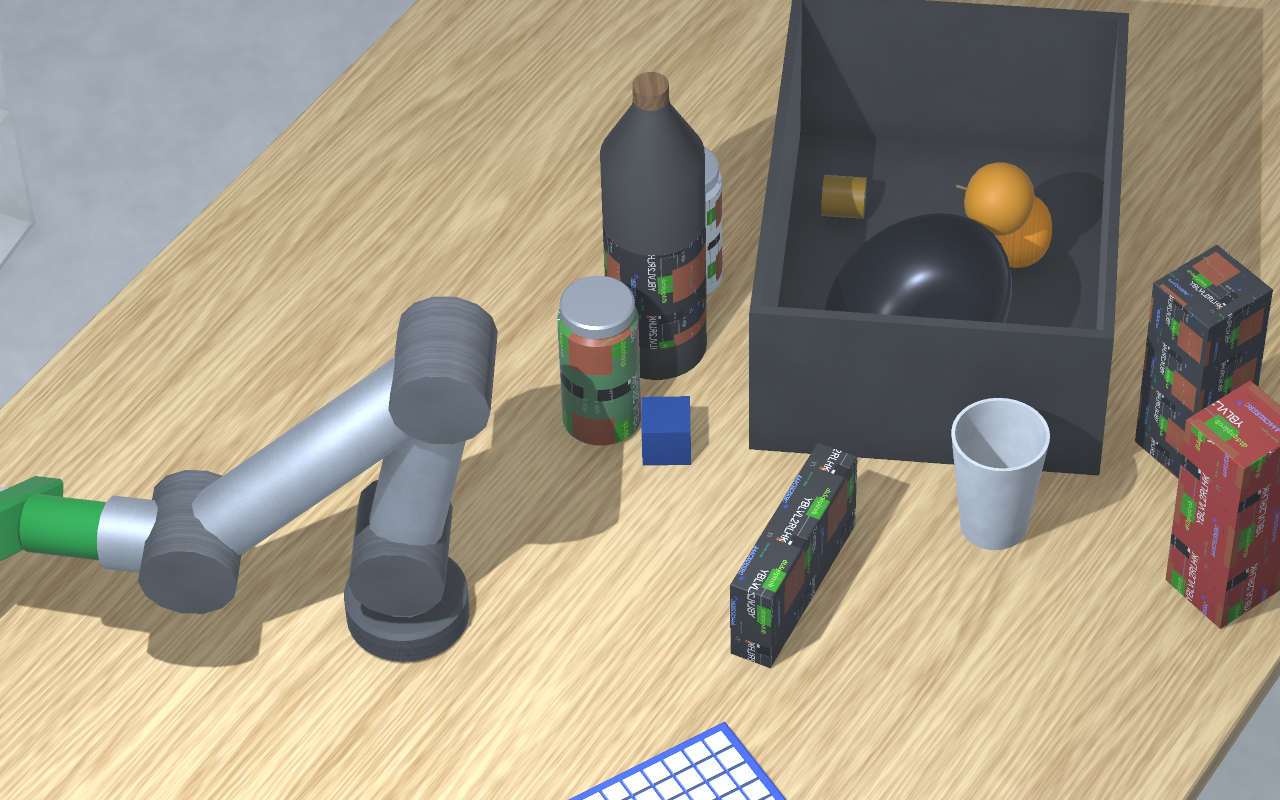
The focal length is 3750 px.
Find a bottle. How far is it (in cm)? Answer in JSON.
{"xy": [657, 226], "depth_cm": 313.7}
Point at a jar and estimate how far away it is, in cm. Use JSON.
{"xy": [599, 360], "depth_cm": 313.9}
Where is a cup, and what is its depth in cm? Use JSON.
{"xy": [998, 469], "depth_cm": 304.8}
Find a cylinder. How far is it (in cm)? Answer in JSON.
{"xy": [843, 196], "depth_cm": 337.7}
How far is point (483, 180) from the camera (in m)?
3.450
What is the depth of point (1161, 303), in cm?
307.6
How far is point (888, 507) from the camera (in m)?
3.173
